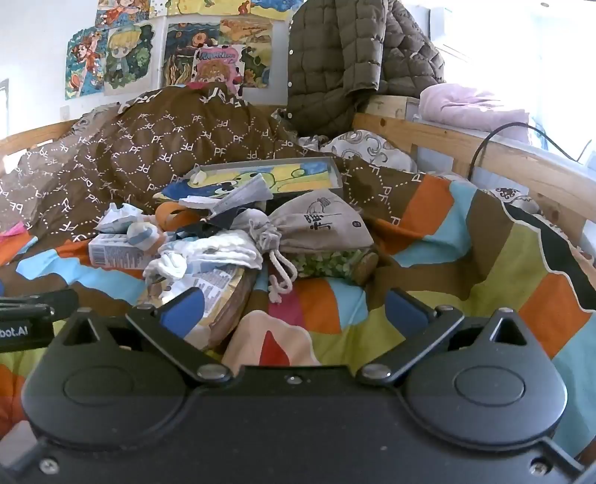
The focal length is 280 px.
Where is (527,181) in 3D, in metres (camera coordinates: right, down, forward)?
(0.398, -0.081, 0.345)

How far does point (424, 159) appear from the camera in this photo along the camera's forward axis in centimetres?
59.0

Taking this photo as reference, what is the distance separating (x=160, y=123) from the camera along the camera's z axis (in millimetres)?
697

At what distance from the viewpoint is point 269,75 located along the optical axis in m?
1.126

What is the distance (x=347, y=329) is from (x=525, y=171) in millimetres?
407

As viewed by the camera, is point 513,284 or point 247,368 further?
point 513,284

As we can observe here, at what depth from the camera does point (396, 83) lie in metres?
0.750

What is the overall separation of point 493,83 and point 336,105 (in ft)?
4.629

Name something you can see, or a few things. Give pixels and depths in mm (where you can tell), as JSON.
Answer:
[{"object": "grey drawstring pouch", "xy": [320, 226]}, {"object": "gold foil packet", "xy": [220, 287]}, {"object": "white carton", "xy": [119, 254], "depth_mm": 340}, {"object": "wooden bed rail", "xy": [484, 149], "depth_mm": 419}, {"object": "blue-and-white sock", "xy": [142, 232]}]

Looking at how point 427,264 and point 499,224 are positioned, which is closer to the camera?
point 499,224

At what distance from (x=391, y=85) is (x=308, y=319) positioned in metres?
0.765

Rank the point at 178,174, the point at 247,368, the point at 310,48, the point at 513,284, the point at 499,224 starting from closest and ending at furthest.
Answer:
the point at 247,368
the point at 513,284
the point at 499,224
the point at 178,174
the point at 310,48

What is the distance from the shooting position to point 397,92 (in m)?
0.748

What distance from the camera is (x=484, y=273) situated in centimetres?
29.7

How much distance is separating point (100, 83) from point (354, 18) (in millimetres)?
1093

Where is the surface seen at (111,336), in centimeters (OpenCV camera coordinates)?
(-5.3, 3.1, 6.3)

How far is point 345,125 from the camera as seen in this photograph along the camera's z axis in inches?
32.12

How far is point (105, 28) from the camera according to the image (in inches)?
30.75
